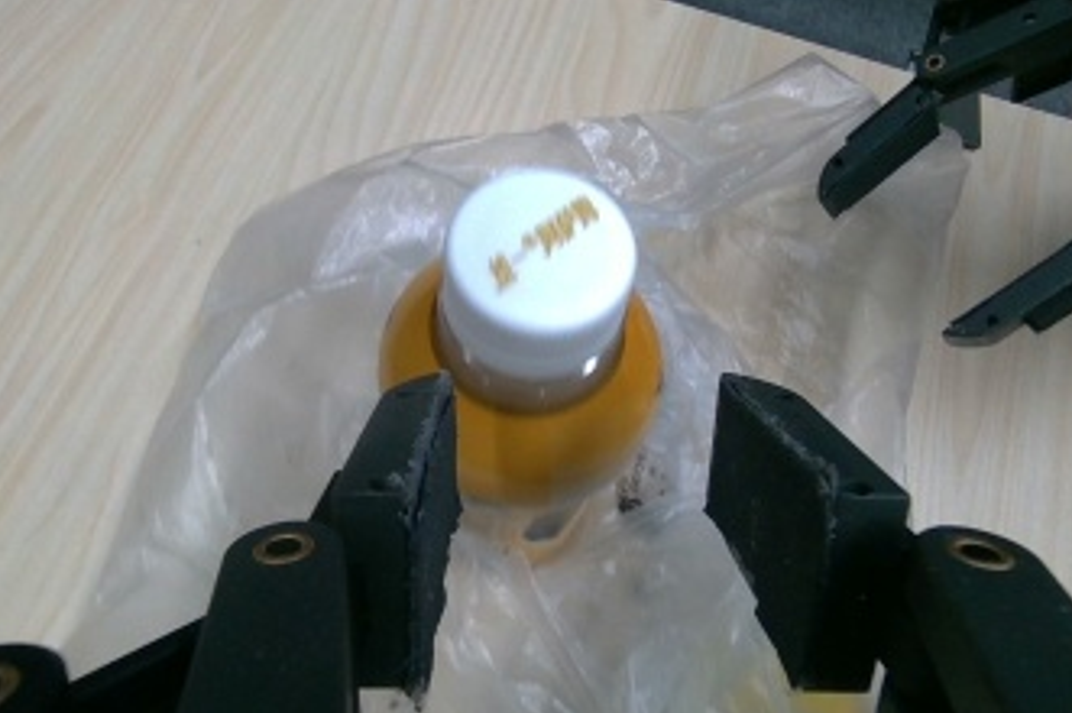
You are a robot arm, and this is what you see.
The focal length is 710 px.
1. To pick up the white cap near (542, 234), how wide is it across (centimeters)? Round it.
About 3 centimeters.
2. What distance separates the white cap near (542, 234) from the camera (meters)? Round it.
About 0.11 meters.
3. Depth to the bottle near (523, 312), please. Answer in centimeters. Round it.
About 10 centimeters.
